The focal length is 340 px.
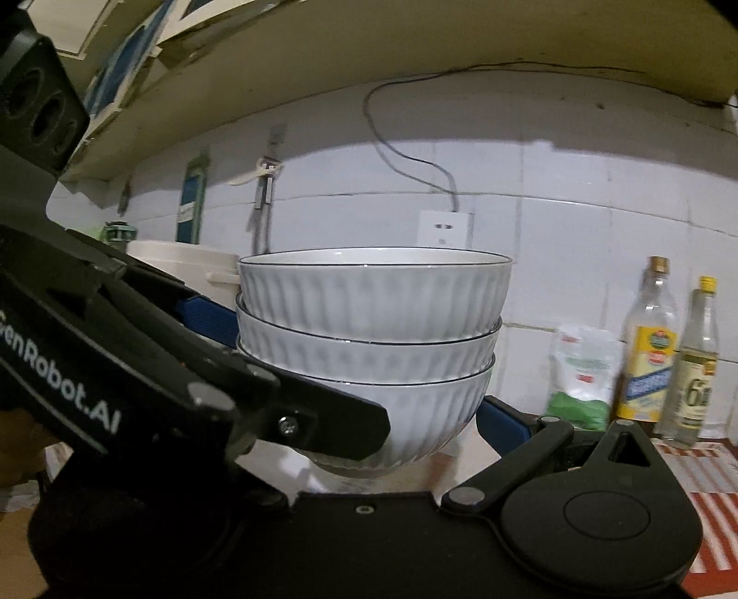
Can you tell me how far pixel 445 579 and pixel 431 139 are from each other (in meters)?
0.62

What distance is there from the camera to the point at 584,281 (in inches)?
17.30

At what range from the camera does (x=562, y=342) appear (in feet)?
1.49

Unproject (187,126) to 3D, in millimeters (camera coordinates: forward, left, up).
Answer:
(803, 523, 572)

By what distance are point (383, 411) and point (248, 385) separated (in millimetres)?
41

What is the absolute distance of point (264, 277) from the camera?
9.9cm

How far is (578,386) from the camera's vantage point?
412 mm

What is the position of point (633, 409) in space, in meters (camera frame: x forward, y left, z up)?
(0.350, -0.370, -0.124)

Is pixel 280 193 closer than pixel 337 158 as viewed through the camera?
No

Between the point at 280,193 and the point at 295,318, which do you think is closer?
the point at 295,318

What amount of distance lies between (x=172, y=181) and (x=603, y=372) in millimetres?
1223

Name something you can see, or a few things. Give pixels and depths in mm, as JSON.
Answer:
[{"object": "bottles", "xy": [651, 350], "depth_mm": 340}]

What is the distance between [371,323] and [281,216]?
0.68 metres

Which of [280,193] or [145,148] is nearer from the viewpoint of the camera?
[280,193]

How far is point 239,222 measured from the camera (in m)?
0.78

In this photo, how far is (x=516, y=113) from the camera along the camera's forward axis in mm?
463

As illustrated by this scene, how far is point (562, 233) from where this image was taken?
1.480 feet

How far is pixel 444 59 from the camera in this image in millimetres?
471
